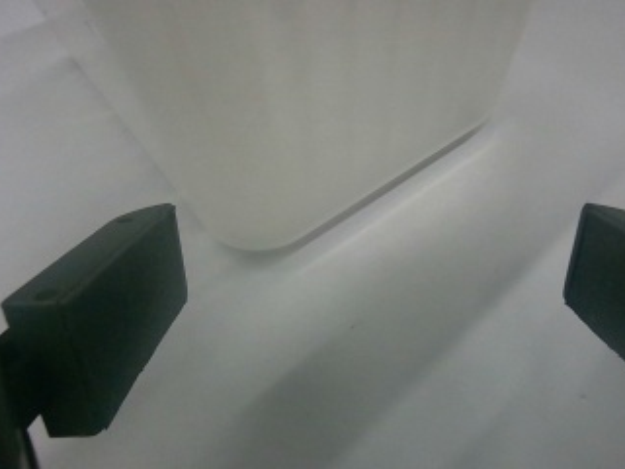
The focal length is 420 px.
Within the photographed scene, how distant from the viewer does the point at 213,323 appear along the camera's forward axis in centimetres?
12.7

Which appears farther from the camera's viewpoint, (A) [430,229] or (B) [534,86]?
(B) [534,86]

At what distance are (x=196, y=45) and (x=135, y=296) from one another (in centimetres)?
4.7

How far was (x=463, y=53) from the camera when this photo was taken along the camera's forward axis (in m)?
0.126

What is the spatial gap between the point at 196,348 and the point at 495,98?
14.0 centimetres

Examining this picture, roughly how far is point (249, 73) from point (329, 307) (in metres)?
0.070

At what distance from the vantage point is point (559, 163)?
0.157m

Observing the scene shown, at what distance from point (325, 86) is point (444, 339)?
0.245 feet

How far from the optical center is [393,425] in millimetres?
103

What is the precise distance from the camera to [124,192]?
16.9cm

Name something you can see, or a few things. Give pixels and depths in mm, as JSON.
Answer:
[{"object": "bin", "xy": [313, 108], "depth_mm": 104}]

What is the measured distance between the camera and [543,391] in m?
0.104

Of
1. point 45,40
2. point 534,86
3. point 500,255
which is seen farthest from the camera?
point 45,40

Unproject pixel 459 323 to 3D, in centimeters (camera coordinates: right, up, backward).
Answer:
(4.2, -2.6, -11.9)

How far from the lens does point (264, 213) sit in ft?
0.405

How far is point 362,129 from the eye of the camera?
0.121m

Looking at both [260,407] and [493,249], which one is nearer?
[260,407]

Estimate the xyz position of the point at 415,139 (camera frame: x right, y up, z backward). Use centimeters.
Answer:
(3.5, 3.2, -14.2)
